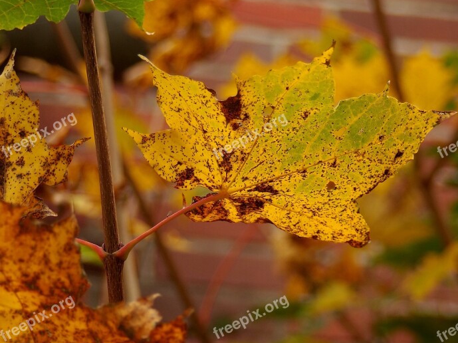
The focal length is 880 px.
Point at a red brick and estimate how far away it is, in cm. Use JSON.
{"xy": [277, 14], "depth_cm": 202.1}
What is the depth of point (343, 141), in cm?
75.5
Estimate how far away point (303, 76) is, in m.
0.759
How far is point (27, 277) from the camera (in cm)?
71.4
